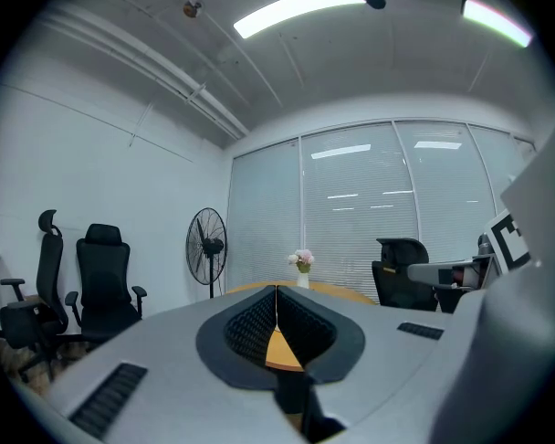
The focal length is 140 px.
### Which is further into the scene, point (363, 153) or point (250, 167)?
Point (250, 167)

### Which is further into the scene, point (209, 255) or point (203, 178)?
Point (203, 178)

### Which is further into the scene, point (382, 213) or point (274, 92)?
Point (274, 92)

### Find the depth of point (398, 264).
58 cm

